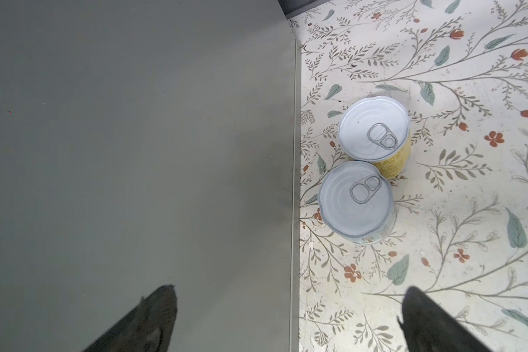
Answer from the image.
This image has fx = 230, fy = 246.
Q: I need to know whether the yellow can is less than 90 mm from the hand's fingertips.
A: no
